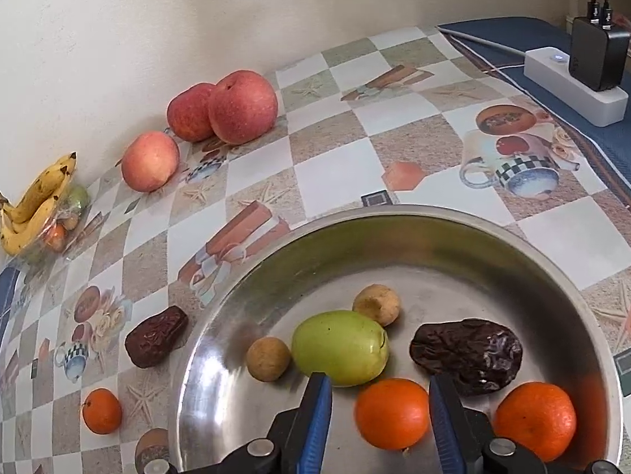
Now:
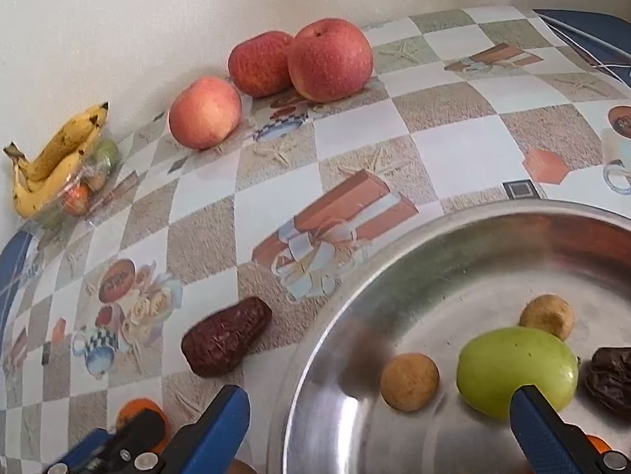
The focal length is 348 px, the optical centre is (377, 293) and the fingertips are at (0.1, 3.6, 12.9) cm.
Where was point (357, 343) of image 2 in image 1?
[232, 335]
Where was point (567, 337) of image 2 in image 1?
[394, 319]
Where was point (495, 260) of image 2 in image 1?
[341, 260]
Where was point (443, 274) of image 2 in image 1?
[296, 276]
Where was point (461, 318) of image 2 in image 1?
[311, 309]
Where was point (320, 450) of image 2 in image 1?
[207, 413]
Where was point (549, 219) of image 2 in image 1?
[379, 221]
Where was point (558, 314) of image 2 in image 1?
[376, 299]
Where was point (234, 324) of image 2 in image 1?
[159, 326]
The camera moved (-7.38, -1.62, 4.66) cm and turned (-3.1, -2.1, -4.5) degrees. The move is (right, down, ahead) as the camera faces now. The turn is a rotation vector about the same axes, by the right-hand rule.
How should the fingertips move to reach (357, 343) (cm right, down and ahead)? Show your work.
Same point in image 1: (232, 335)
Lens distortion: too large to triangulate
Estimated depth ≈ 15.7 cm
Right of the camera = (x - centre x) * depth / focal length = (357 - 377) * 15.7 / 348 = -0.9 cm
Down from the camera = (y - centre y) * depth / focal length = (343 - 293) * 15.7 / 348 = 2.3 cm
Offset = (right, down, depth) - fingertips = (-0.9, 2.3, 15.7) - (0.1, 3.6, 12.9) = (-1.0, -1.3, 2.8) cm
Would closing now pinch that exact spot? no
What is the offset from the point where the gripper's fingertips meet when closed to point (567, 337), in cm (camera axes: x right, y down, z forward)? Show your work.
Same point in image 1: (394, 319)
Lens distortion: too large to triangulate
Estimated depth ≈ 14.2 cm
Right of the camera ≈ 8.7 cm
Down from the camera ≈ 2.0 cm
Offset = (right, down, depth) - fingertips = (8.7, 2.0, 14.2) - (0.1, 3.6, 12.9) = (8.6, -1.6, 1.3) cm
Would closing now pinch that exact spot? no
